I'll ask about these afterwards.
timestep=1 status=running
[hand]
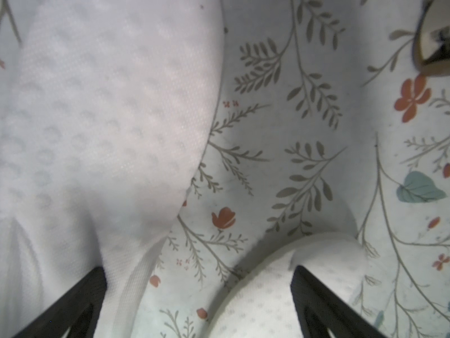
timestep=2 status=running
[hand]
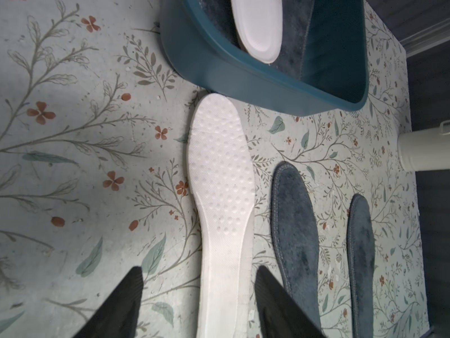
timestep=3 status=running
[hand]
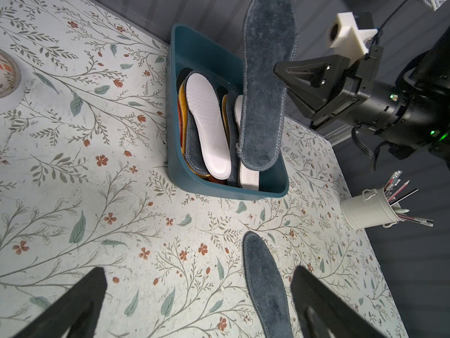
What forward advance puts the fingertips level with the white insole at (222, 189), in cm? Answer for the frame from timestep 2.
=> Approx. 9.3 cm.
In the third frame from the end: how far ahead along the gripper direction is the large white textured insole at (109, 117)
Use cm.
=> Approx. 1.2 cm.
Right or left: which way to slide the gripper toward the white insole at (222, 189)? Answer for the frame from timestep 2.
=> Right.
